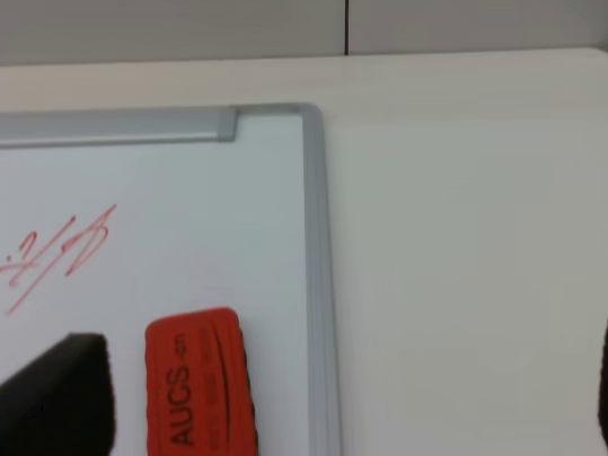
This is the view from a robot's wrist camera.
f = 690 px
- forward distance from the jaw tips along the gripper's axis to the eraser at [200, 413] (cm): 19.3
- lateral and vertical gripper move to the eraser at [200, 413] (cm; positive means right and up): (-6.8, -17.7)
